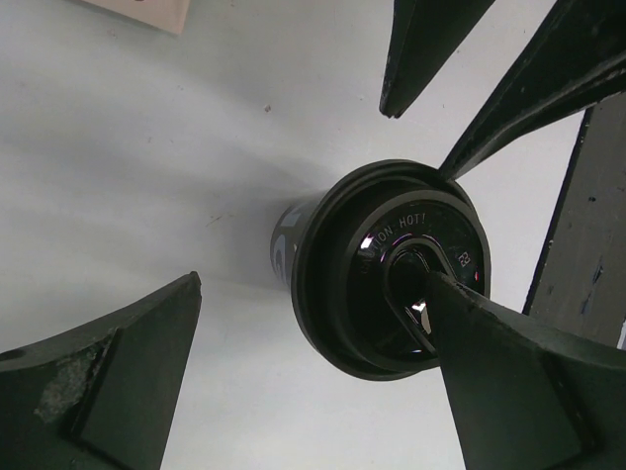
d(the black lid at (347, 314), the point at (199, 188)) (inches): 4.8
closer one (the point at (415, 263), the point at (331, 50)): point at (415, 263)
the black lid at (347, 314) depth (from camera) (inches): 5.3
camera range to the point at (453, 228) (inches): 5.9
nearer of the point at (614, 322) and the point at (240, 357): point at (240, 357)
